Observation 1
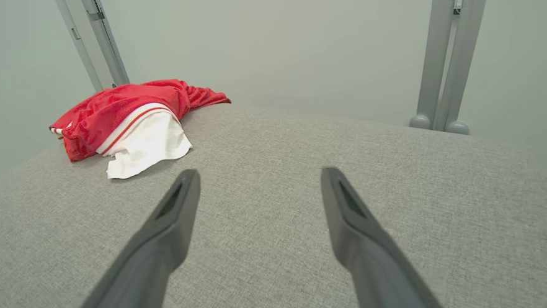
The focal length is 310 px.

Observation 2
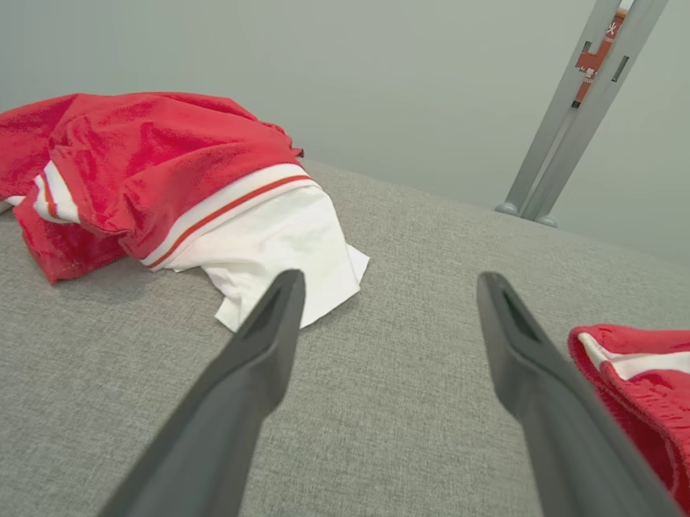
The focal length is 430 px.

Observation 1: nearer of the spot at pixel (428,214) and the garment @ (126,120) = the spot at pixel (428,214)
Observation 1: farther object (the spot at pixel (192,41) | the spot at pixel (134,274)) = the spot at pixel (192,41)
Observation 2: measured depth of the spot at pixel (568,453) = 6.2 cm
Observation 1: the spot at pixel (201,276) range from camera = 22.5 cm
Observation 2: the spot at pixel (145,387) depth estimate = 19.9 cm
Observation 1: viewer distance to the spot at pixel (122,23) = 97.6 cm
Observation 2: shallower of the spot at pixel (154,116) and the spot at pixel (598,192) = the spot at pixel (154,116)
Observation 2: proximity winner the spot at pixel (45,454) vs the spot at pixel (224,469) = the spot at pixel (224,469)
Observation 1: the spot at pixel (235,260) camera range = 23.4 cm
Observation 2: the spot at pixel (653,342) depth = 23.3 cm
